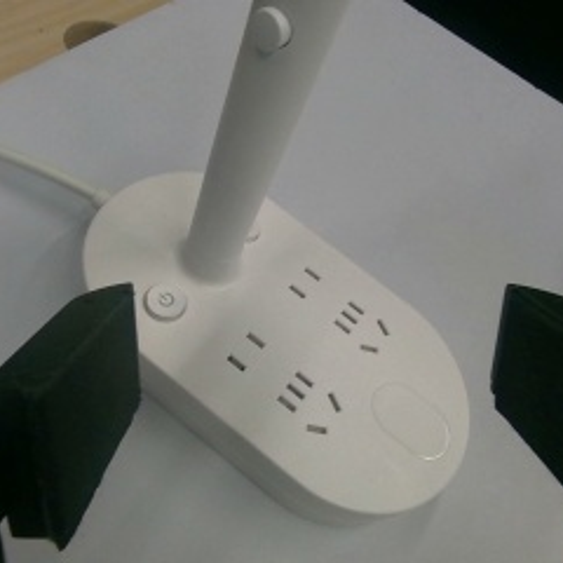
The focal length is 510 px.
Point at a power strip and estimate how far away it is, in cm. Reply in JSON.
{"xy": [299, 367], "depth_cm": 20.0}
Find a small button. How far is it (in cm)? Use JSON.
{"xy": [409, 418], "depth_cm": 20.2}
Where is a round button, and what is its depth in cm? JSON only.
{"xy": [270, 24], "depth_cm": 11.8}
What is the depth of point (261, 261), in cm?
22.2
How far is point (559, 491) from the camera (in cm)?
24.1
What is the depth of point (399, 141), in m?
0.345
